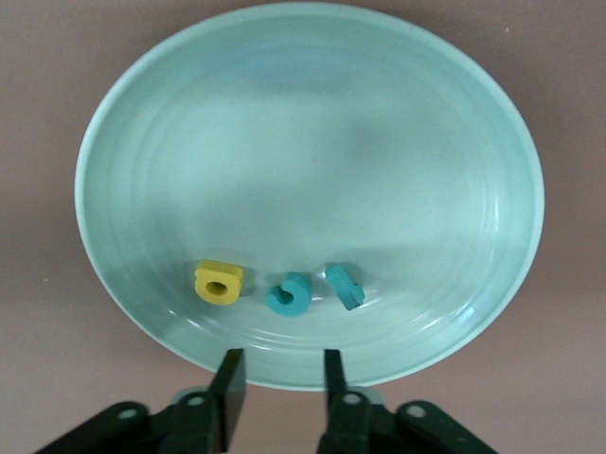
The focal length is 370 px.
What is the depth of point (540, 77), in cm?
14.2
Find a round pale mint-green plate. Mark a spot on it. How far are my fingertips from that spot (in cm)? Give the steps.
Where the fingertips would meet: at (282, 369), depth ~ 16.4 cm
Round pale mint-green plate: at (312, 113), depth ~ 14.8 cm
Forward = object depth - fingertip depth = 14.8 - 16.4 = -1.6 cm
Right of the fingertips ~ 1.3 cm
Down from the fingertips ~ -11.0 cm
Straight-line distance = sqrt(forward**2 + right**2 + down**2) = sqrt((-1.6)**2 + 1.3**2 + (-11.0)**2) = 11.2 cm
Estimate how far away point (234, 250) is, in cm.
18.8
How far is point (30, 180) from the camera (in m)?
0.173
